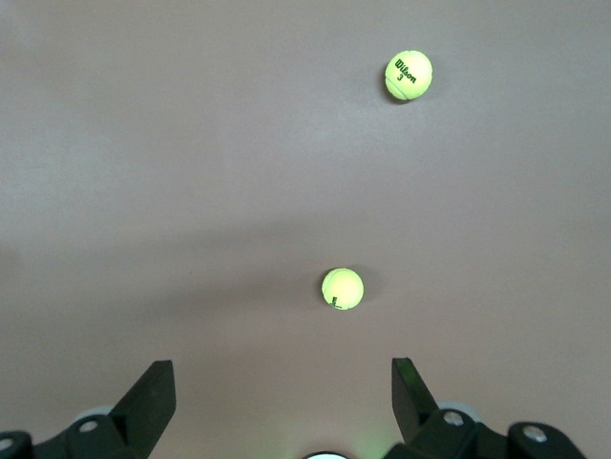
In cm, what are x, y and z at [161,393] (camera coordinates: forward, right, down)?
(13.9, -5.5, 6.2)

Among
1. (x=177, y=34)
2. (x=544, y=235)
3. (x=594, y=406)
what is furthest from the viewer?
(x=594, y=406)

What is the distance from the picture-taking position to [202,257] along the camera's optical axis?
0.637 meters

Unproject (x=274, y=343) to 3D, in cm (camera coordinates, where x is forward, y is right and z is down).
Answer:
(66.2, -6.0, 20.2)

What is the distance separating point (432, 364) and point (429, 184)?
1.069ft

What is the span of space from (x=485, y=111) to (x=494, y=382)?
0.481 metres

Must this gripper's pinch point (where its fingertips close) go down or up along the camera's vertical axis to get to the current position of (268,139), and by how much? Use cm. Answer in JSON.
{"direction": "up", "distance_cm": 20.9}

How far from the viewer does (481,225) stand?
24.48 inches

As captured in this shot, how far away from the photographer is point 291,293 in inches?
25.43

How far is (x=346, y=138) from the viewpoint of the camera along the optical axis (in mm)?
600

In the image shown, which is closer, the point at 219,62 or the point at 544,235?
the point at 219,62

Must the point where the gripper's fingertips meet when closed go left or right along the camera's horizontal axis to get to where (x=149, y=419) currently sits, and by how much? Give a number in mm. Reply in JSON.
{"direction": "left", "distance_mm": 44}

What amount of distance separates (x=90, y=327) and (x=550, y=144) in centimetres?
85.1

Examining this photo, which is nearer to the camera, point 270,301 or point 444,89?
point 444,89

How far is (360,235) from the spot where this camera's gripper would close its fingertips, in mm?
477

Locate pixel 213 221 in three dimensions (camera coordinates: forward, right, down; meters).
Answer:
(0.626, -0.160, -0.016)

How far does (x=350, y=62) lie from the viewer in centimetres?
58.0

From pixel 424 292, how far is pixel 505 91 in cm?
35.3

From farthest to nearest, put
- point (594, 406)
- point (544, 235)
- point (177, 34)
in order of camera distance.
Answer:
1. point (594, 406)
2. point (544, 235)
3. point (177, 34)

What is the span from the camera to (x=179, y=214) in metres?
0.624

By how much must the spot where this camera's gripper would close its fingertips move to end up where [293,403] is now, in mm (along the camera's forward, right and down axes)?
(518, -16, 259)

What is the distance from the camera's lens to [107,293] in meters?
0.649

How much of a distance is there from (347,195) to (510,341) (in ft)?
1.299

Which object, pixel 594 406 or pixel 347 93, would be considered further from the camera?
pixel 594 406

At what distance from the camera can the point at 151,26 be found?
574 millimetres

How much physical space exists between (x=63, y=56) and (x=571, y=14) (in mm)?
796

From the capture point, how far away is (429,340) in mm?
659
